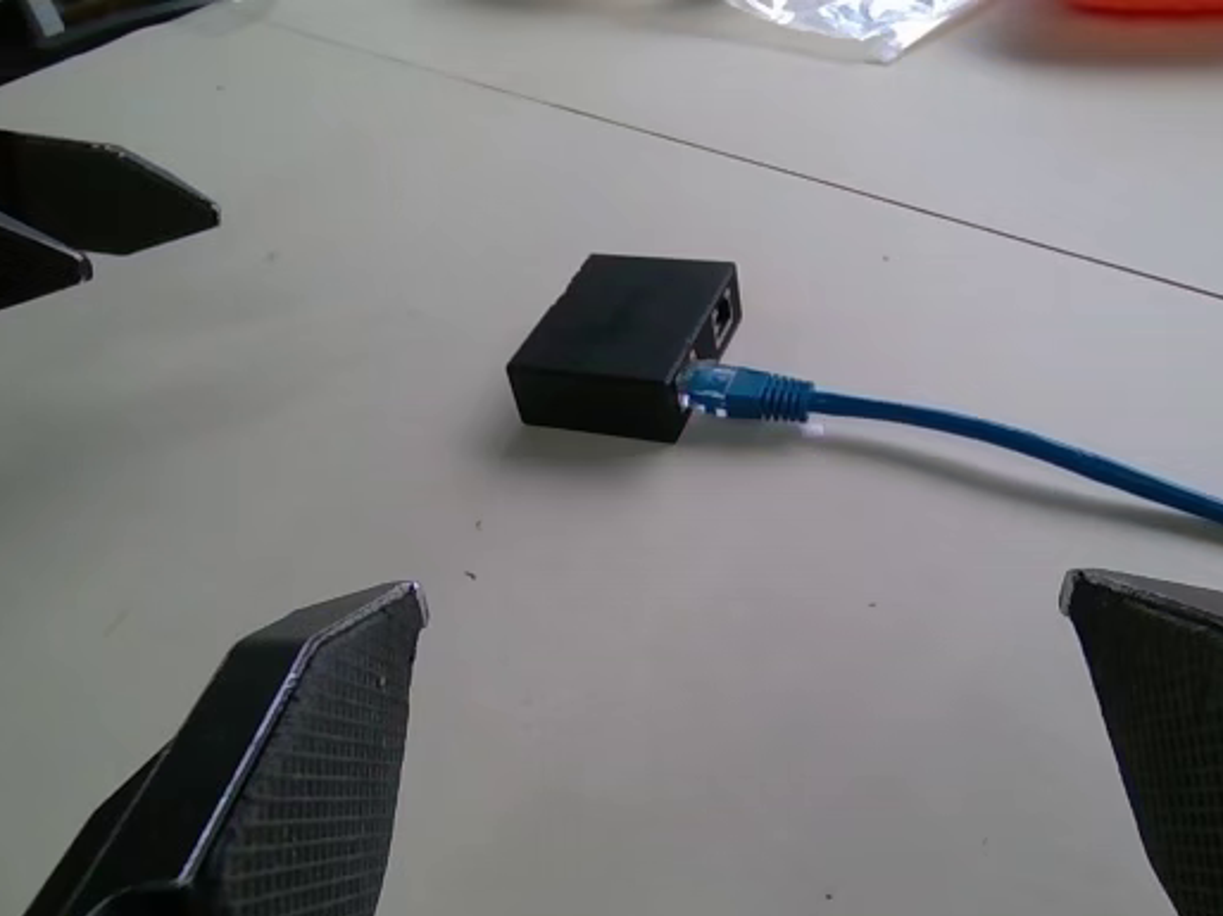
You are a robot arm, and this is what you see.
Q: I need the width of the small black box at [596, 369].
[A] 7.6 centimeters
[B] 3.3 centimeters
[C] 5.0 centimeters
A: [C]
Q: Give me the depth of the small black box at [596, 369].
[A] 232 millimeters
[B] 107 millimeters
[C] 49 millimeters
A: [A]
